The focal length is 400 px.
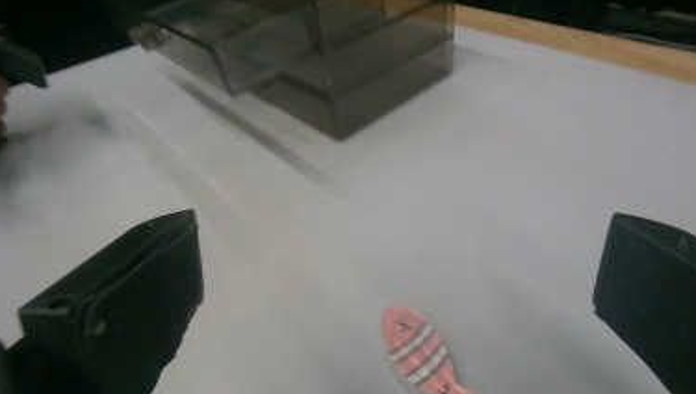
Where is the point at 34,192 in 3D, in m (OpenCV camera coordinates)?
(-0.246, -0.004, 0.319)

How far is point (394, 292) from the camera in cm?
20.4

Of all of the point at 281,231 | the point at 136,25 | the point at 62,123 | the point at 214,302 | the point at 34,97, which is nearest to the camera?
the point at 214,302

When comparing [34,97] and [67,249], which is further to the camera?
[34,97]

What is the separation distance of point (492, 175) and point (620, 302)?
0.181 m

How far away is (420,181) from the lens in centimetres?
26.3

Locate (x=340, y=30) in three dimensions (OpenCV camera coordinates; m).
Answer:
(-0.005, -0.107, 0.261)

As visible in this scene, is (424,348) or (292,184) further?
(292,184)

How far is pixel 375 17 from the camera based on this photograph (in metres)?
0.275

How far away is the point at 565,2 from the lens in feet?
4.564

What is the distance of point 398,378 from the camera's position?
0.564 ft

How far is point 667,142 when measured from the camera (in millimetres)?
255

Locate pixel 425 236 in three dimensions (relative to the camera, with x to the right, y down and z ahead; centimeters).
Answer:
(4.4, 2.3, 22.8)

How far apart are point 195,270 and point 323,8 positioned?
20.7 cm

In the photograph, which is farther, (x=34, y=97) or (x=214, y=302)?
(x=34, y=97)

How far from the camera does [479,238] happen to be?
221 millimetres

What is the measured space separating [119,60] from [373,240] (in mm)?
453

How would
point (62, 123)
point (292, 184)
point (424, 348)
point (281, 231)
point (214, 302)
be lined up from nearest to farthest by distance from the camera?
point (424, 348) → point (214, 302) → point (281, 231) → point (292, 184) → point (62, 123)

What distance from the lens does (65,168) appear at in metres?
0.338

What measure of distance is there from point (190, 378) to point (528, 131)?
0.851ft

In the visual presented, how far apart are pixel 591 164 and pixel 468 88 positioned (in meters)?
0.125

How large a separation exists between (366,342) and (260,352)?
0.050 meters

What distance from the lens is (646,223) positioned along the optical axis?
8.0 cm
